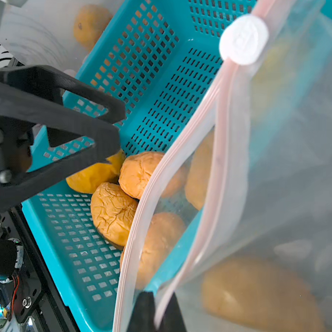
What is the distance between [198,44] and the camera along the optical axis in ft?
1.21

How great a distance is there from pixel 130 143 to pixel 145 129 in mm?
31

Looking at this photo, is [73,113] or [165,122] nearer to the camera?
[73,113]

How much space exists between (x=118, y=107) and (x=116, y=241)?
5.88 inches

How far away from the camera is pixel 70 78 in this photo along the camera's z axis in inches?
7.87

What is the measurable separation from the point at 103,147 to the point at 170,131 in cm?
21.4

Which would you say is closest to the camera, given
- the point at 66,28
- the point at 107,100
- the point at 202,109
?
the point at 202,109

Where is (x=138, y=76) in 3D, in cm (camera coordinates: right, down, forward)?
(-4.2, -12.6, 36.5)

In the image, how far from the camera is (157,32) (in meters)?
0.35

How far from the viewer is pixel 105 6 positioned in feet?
1.10

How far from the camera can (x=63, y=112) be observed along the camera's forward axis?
12.8 cm

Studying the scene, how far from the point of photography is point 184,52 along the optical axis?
381mm

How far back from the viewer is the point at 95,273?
25.4cm

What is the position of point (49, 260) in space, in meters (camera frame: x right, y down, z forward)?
(-0.121, 0.090, 0.249)

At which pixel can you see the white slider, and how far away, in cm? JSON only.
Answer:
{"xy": [244, 40], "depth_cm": 8.8}

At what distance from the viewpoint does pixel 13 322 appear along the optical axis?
0.39m

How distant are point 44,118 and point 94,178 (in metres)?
0.21

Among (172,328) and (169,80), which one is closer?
(172,328)
